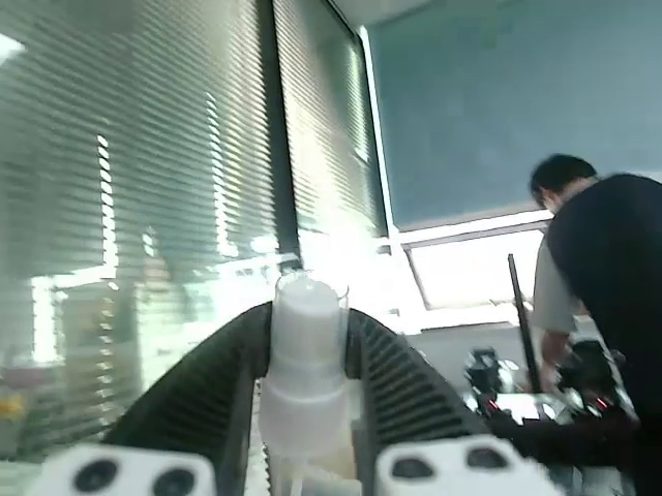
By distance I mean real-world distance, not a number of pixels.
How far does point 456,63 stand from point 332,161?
0.887 m

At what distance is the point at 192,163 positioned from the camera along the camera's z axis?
1003 mm

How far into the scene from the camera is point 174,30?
1023 millimetres

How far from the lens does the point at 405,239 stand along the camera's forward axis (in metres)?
2.151

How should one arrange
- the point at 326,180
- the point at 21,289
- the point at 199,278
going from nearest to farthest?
the point at 21,289, the point at 199,278, the point at 326,180

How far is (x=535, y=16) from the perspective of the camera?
193.8 cm

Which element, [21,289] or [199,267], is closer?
[21,289]

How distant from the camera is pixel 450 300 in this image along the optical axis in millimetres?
2155

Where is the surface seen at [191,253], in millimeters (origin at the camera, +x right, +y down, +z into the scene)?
(-271, 22, 957)

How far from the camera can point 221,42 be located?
1.169 meters

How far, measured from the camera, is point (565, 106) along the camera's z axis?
6.172ft

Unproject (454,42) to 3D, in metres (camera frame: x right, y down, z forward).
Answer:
(0.573, -0.885, 2.083)

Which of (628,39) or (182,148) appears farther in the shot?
(628,39)

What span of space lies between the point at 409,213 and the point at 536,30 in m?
0.907

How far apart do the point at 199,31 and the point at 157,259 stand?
569 millimetres

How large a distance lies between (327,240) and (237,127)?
47.2 centimetres

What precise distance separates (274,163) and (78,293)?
0.675 meters

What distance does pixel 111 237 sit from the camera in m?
0.796

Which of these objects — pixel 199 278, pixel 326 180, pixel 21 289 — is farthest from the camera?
pixel 326 180

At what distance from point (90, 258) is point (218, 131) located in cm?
46.0

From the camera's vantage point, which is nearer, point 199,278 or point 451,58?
point 199,278

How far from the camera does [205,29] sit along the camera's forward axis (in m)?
1.118

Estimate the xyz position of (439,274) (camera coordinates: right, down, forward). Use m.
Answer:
(0.529, 0.145, 2.174)
